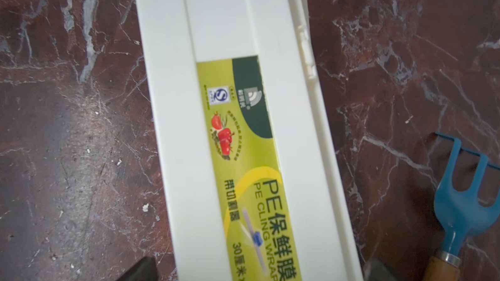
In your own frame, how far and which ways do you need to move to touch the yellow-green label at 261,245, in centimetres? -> Left: 0.0 cm, then up: 0.5 cm, then forward: 0.6 cm.
